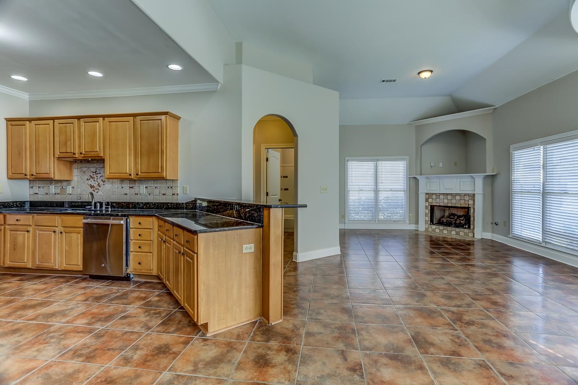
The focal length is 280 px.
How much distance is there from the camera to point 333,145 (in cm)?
472

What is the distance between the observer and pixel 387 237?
6363mm

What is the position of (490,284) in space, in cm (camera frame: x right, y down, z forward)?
(249, 113, 341)

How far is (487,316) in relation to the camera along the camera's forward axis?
2.56m

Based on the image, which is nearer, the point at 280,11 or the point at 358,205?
the point at 280,11

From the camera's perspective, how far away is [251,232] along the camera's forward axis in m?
2.44

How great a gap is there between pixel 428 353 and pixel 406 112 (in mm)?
6361

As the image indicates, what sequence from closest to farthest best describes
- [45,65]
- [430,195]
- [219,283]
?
[219,283] < [45,65] < [430,195]

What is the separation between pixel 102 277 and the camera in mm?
3568

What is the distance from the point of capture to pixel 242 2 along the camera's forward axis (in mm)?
3262

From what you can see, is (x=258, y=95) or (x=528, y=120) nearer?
(x=258, y=95)

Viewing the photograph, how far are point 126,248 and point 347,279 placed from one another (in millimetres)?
2824

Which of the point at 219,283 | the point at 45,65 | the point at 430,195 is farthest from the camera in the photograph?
the point at 430,195

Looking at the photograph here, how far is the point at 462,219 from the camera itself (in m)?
6.70

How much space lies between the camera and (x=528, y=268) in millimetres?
4016

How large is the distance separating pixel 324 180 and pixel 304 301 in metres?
2.23

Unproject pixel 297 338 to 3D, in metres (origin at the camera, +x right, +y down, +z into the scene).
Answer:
(0.07, 1.16, 2.20)

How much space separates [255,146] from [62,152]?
349 centimetres

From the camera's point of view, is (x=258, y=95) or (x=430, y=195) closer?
(x=258, y=95)

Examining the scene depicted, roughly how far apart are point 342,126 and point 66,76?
605 cm

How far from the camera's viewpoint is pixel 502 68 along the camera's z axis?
484cm

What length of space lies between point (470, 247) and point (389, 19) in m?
4.43

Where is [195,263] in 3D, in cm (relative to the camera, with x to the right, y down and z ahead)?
(-75, 57, 222)
